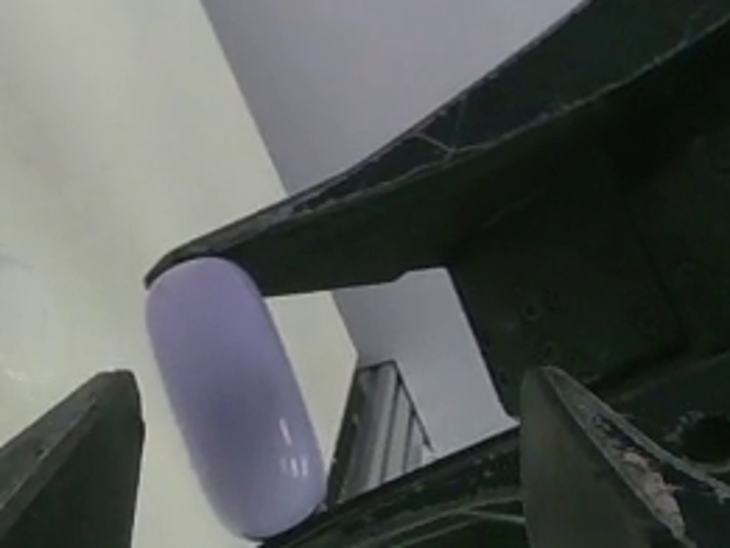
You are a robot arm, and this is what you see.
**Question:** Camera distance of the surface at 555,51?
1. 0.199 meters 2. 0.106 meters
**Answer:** 1.

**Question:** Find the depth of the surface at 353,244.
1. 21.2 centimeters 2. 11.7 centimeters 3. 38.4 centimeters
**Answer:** 1.

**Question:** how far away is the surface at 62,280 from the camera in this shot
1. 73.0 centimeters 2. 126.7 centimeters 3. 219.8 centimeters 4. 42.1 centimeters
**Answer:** 4.

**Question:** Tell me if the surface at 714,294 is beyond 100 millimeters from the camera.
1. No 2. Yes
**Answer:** 2.

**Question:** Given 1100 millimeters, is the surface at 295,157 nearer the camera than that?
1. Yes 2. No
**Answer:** 1.

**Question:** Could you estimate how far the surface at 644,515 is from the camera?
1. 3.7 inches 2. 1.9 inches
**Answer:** 1.

